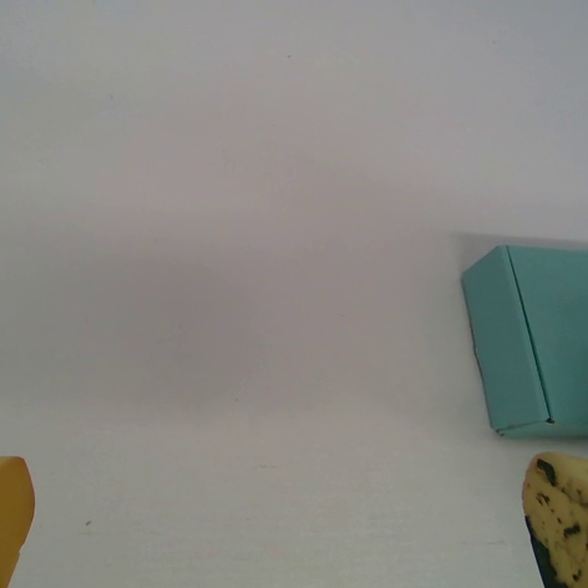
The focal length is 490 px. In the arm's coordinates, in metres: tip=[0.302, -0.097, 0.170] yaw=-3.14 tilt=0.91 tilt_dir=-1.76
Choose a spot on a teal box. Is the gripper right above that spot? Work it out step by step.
Teal box: at (572, 327)
Going straight down, the gripper lands at: (202, 504)
Gap right in the image ~ 0.187 m
Gap up in the image ~ 0.089 m
Image right, in the arm's axes = (cos(yaw), sin(yaw)) = (cos(-3.14), sin(-3.14)) = (-1.000, -0.002)
Image up, in the arm's axes = (-sin(yaw), cos(yaw)) = (0.002, -1.000)
Move = gap right * image right + gap up * image up = 0.187 * (-1.000, -0.002) + 0.089 * (0.002, -1.000) = (-0.187, -0.089) m
Goal = tip + move = (0.302, -0.097) + (-0.187, -0.089) = (0.115, -0.186) m
Distance to move = sqrt((-0.187)**2 + (-0.089)**2) = 0.207 m
Lined up (within 0.02 m)? 0.207 >= 0.02, so no
